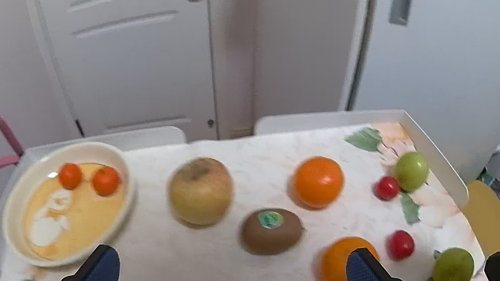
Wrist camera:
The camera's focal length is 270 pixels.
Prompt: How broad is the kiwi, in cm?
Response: Looks like 6.2 cm.

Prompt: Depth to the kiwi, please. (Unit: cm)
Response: Maybe 25.1 cm.

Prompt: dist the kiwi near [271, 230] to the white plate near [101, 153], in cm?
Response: The distance is about 25.9 cm.

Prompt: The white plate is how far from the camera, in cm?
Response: Looks like 35.0 cm.

